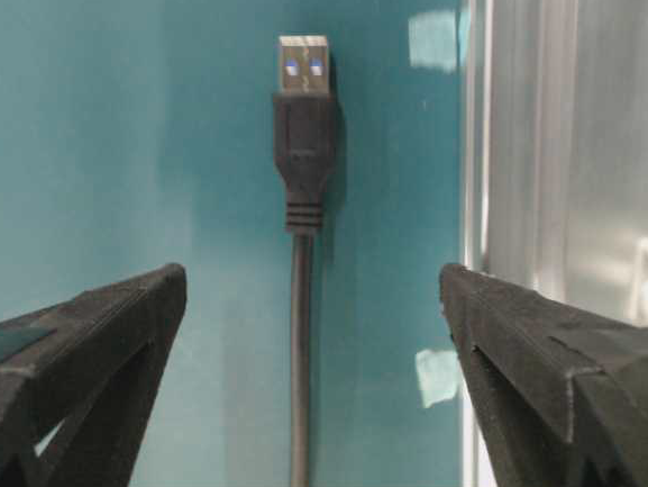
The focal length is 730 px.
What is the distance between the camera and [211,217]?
19.1 cm

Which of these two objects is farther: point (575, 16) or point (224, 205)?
point (224, 205)

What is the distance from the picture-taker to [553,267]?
176 mm

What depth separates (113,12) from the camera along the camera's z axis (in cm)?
17.8

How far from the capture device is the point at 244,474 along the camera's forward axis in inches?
8.27

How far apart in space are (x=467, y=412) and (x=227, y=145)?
9.6cm

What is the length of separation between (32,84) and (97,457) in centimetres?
10.4

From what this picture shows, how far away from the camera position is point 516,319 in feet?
0.364

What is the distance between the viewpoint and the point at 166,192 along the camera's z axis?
18.9 centimetres

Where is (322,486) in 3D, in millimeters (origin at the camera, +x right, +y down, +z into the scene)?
(0, 70, 211)

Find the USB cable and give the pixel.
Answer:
(300, 314)

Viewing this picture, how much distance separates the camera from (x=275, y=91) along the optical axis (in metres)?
0.182

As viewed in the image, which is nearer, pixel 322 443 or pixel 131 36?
pixel 131 36

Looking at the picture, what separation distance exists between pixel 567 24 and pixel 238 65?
77mm

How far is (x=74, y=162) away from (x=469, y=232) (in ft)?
0.332

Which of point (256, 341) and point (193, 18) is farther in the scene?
point (256, 341)

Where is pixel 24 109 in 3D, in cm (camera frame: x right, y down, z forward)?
(-7.5, -3.4, 18.4)

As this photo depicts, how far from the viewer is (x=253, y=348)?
200 mm
